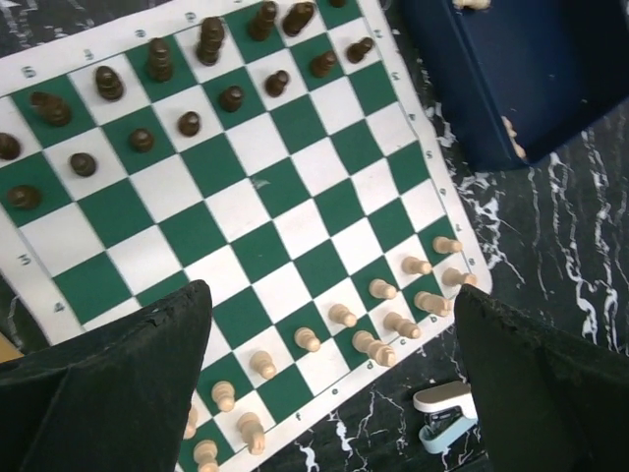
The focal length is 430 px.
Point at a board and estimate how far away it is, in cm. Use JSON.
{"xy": [280, 206], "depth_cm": 33.1}
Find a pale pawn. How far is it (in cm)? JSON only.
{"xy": [368, 344], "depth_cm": 34.1}
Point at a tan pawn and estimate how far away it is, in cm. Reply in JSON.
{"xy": [396, 324], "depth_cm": 35.9}
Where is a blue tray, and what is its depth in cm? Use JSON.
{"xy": [532, 59], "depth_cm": 42.1}
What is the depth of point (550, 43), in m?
0.430
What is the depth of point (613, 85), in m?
0.426
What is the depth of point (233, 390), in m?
0.319
